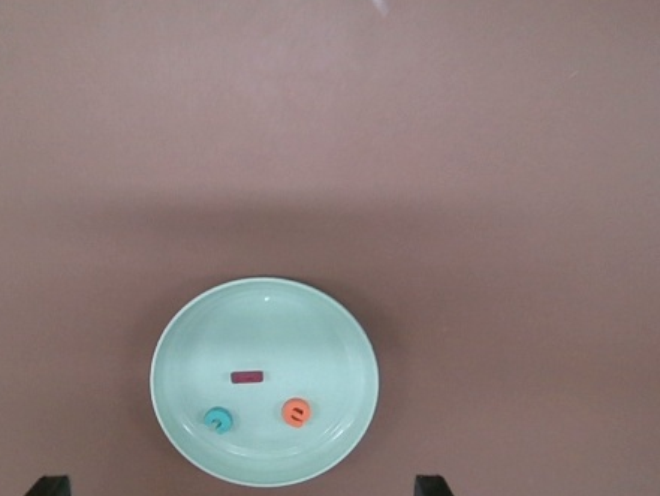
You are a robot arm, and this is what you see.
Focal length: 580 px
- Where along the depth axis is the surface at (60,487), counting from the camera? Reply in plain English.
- I'd say 14 centimeters.
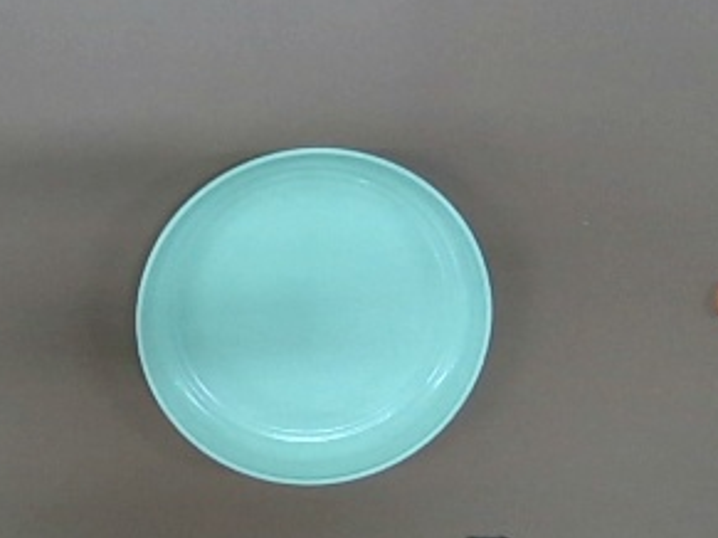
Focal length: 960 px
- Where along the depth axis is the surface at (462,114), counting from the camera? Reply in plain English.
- I'd say 54 centimeters.
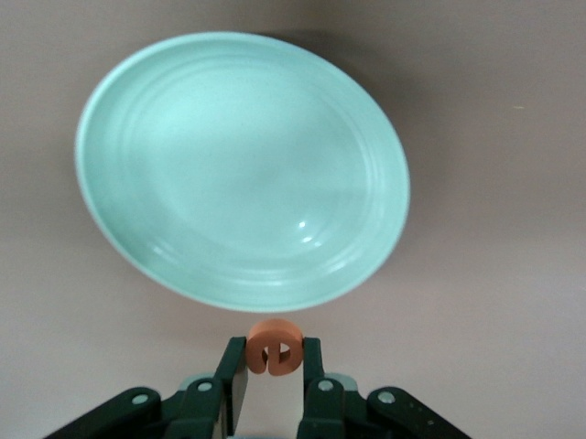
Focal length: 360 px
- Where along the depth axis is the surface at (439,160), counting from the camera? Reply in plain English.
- I'd say 22 centimeters.
